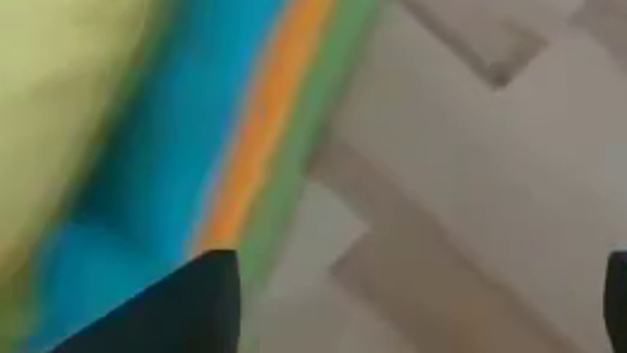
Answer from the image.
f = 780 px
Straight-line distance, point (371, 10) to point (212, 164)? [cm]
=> 6.4 centimetres
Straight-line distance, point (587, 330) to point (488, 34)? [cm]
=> 7.2 centimetres
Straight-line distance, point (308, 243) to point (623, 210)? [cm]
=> 7.3 centimetres
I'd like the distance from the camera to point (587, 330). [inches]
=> 6.8 inches
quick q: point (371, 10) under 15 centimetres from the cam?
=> No
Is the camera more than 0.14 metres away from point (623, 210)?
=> Yes
